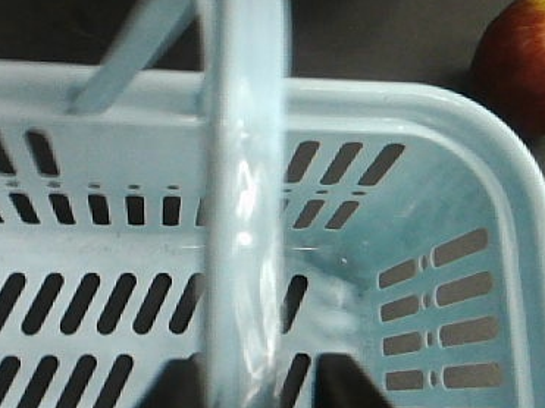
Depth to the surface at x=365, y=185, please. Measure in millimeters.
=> 303 millimeters.
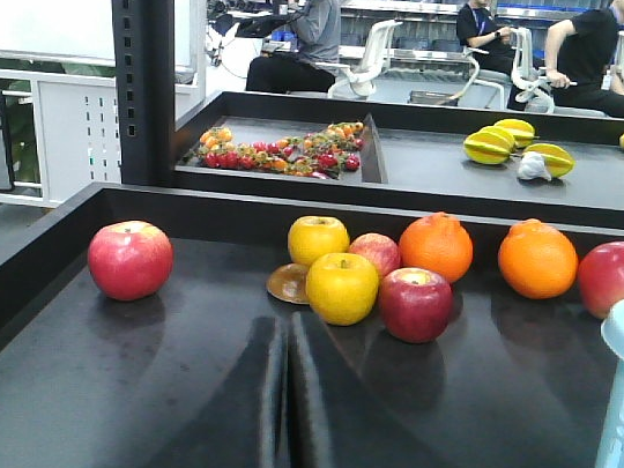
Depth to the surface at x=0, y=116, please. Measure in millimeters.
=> 1478 millimeters.
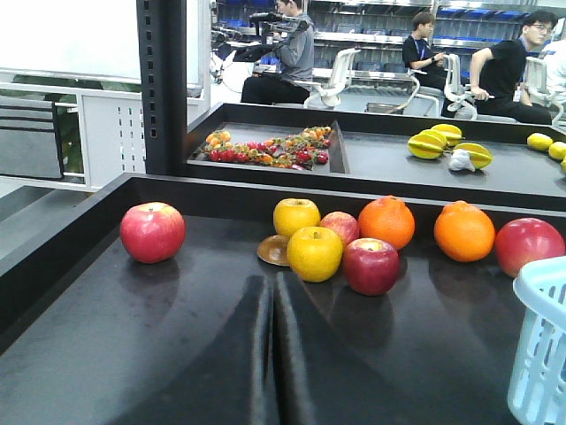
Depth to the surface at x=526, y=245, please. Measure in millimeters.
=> 647 millimeters.
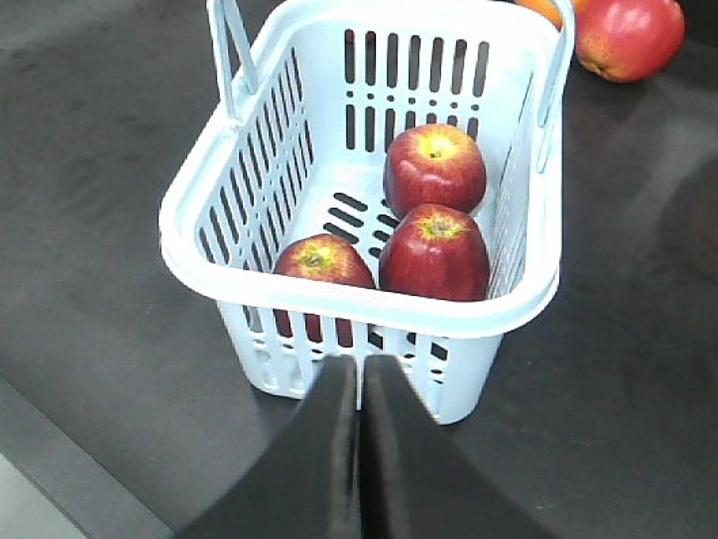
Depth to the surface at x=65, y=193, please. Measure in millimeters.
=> 544 millimeters.
